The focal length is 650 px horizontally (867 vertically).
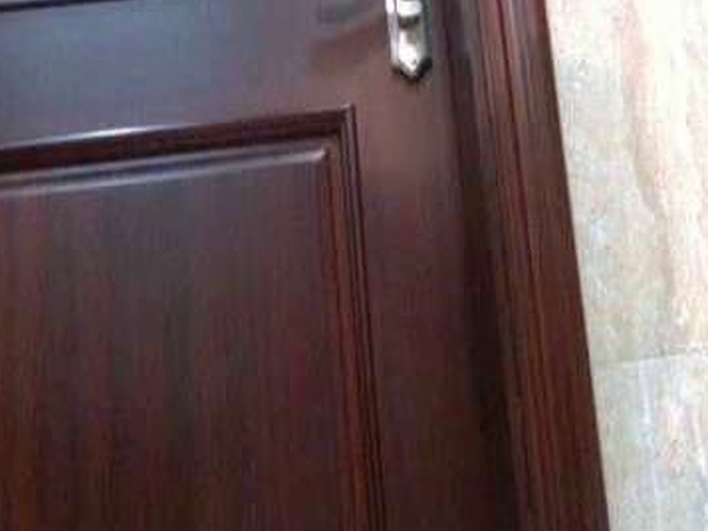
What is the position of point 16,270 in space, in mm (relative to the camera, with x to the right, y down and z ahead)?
(-362, 6, 707)

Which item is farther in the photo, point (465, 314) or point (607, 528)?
point (465, 314)

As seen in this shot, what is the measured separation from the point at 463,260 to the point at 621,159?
17.7cm

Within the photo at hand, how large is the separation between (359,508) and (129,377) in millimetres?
264

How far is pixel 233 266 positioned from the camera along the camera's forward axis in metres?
0.71

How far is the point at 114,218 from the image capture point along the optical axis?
2.361ft

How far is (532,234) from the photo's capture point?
59.4 centimetres

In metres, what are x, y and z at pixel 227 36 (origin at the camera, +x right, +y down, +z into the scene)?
(-0.144, -0.193, 0.763)

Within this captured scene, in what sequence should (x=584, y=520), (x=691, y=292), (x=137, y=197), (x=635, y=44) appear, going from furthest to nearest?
(x=137, y=197) > (x=635, y=44) > (x=691, y=292) > (x=584, y=520)

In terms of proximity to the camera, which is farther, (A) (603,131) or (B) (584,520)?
(A) (603,131)

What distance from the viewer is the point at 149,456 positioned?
670mm

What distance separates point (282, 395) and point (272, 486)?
0.07 meters

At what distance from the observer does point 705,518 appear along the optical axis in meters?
0.55

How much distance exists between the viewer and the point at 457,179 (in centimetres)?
72.3

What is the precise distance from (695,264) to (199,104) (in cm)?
53.3

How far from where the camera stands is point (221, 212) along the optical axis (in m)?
0.72

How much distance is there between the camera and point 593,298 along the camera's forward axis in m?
0.60

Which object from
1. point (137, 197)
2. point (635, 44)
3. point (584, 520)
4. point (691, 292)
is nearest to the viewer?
point (584, 520)

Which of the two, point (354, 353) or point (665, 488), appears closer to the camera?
point (665, 488)

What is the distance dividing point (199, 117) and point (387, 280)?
251mm

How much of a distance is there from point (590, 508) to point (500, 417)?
0.11m

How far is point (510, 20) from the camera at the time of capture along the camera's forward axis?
643mm

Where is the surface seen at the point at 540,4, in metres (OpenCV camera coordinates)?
(0.182, -0.189, 0.646)
